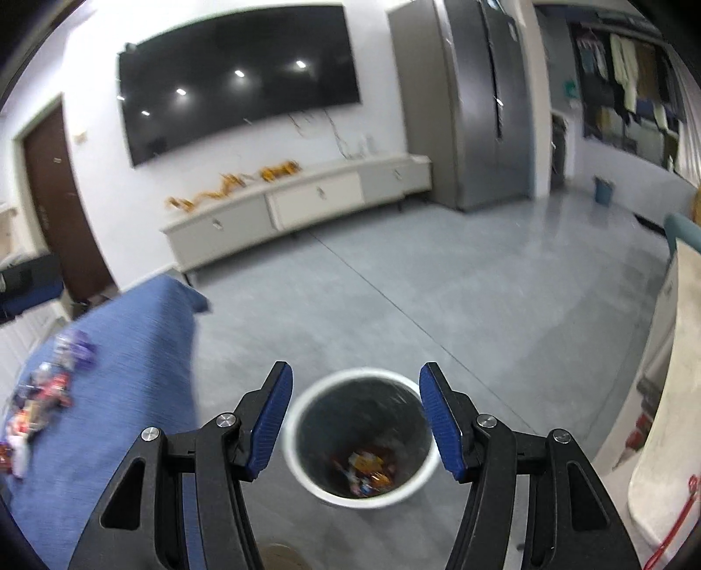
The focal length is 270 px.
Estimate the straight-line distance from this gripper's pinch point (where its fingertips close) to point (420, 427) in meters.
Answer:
0.370

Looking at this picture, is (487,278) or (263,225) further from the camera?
(263,225)

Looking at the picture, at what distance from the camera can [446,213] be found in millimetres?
1783

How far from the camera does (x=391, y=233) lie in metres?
1.592

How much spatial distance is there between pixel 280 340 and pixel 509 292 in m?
0.941

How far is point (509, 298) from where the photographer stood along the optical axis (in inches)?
38.21

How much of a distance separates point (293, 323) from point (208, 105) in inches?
54.69

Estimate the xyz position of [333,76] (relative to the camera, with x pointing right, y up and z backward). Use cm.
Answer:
(-14.8, 147.5, -134.1)

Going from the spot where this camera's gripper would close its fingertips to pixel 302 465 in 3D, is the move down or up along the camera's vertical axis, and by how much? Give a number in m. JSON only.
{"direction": "down", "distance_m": 0.220}

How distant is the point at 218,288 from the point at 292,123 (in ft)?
3.767

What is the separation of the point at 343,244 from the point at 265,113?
98.6cm

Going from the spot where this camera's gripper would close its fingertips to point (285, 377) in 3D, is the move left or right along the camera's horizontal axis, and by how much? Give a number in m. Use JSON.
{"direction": "left", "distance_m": 0.032}

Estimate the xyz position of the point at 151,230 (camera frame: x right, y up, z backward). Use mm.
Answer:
(-1339, 449, -1360)

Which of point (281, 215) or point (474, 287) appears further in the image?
point (281, 215)

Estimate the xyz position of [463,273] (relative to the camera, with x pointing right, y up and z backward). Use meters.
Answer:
(0.487, 0.115, -1.154)

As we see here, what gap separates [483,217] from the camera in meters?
1.669

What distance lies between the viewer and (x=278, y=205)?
1.456m

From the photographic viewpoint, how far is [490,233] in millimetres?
1458

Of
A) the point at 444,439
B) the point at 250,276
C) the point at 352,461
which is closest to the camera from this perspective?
the point at 444,439

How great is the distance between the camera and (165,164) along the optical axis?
3.951 ft

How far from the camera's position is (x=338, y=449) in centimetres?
50.2

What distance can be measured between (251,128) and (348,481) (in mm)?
1819

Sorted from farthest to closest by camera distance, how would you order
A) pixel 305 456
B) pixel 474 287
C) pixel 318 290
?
pixel 318 290
pixel 474 287
pixel 305 456

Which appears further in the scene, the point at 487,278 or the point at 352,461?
the point at 487,278

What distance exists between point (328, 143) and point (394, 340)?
4.826 ft

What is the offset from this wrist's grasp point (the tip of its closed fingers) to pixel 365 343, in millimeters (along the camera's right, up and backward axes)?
(30, -110, -772)

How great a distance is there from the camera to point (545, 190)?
6.506 feet
